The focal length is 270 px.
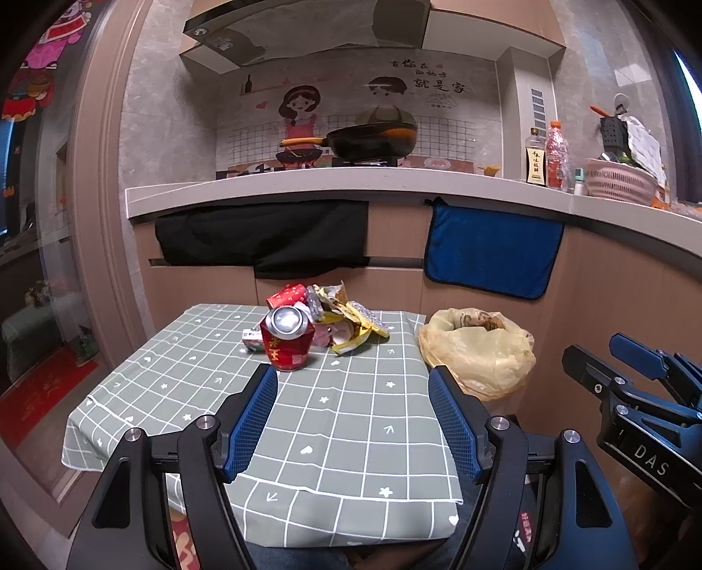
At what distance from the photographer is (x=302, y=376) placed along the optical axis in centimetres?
43.1

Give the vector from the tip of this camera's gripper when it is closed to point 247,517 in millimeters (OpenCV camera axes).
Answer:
(-105, 188, 58)

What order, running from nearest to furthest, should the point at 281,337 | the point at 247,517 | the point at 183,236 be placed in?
the point at 247,517, the point at 281,337, the point at 183,236

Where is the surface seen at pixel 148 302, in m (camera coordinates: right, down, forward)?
(-0.758, 0.021, 0.794)

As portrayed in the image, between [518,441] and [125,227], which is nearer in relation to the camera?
[518,441]

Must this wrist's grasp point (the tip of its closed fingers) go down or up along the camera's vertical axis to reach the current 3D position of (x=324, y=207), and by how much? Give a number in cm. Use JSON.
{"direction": "up", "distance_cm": 24.2}

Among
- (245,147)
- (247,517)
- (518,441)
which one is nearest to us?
(518,441)

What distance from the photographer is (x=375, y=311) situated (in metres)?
0.674

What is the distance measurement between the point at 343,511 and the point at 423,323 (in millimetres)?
500

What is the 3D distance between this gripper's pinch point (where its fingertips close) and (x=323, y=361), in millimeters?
357

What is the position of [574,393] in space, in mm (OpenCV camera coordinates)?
(562, 245, 475)

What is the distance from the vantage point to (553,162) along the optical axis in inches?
24.94

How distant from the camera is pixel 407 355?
490mm

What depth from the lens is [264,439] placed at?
0.298m

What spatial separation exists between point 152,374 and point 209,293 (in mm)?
389

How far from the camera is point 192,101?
0.818 m

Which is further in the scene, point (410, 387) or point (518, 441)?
point (410, 387)

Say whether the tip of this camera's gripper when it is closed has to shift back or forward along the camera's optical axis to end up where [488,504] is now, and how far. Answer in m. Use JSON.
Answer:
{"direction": "back", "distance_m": 0.086}

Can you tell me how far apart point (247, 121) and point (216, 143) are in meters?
0.204

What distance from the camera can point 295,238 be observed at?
63.2 centimetres

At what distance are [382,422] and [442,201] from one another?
49.5cm

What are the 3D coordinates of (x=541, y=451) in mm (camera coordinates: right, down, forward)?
(63, 51, 62)

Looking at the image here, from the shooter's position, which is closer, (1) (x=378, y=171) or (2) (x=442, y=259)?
(1) (x=378, y=171)

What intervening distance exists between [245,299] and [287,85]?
1019mm

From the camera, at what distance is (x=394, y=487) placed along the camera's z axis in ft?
0.780

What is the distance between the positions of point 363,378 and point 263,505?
0.263 m

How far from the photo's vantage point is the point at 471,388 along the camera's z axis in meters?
0.417
